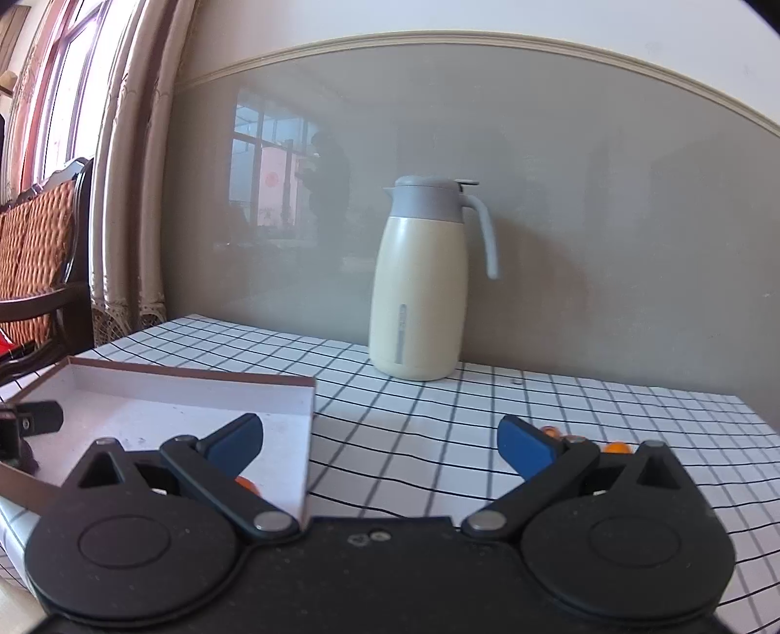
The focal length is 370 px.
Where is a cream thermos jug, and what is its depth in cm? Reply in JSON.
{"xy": [420, 280], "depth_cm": 46.1}
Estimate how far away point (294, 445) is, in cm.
33.3
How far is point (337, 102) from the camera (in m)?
0.56
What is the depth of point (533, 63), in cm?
44.7
